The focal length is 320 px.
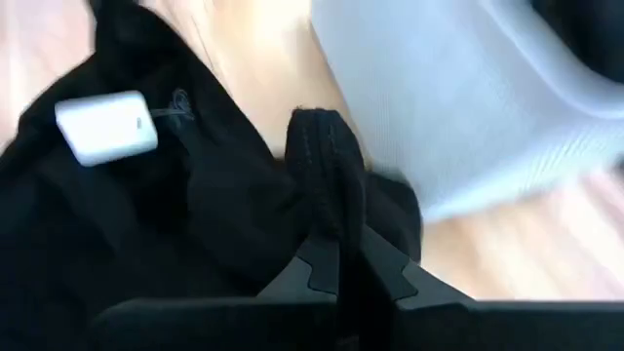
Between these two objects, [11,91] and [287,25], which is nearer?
[11,91]

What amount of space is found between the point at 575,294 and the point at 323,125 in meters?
0.366

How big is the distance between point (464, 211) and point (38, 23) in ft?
1.714

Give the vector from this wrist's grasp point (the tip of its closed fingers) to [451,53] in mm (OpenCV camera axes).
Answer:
(78, -98, 90)

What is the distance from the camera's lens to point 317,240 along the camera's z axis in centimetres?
8.4

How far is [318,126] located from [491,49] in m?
0.130

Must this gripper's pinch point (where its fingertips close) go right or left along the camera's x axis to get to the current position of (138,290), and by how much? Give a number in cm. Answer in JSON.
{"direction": "left", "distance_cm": 12.1}

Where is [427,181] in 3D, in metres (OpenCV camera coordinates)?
(0.098, 0.004, 0.267)

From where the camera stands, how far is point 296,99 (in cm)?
37.0

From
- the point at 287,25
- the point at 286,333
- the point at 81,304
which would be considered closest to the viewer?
the point at 286,333

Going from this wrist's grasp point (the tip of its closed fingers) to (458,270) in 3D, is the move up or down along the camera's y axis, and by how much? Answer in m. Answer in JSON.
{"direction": "down", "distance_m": 0.073}

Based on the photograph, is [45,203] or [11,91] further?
[11,91]

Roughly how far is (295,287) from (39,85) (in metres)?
0.406

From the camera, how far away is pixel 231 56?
15.11 inches

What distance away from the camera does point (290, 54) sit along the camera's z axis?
0.400 metres

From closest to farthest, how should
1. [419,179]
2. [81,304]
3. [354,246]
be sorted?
[354,246] < [81,304] < [419,179]

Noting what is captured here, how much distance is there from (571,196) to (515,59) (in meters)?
0.303

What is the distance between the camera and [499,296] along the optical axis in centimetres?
30.3

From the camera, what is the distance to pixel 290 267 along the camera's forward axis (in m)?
0.069

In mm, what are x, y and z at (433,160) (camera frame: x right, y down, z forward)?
(96, -14, 250)

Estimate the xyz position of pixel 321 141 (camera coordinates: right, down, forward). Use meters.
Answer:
(0.003, -0.011, 0.100)

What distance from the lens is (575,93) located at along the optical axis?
146mm

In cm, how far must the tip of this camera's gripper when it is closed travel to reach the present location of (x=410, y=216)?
16.7

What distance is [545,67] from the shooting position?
151 mm

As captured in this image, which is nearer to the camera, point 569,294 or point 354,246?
point 354,246

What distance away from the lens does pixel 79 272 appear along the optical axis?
20.4 centimetres
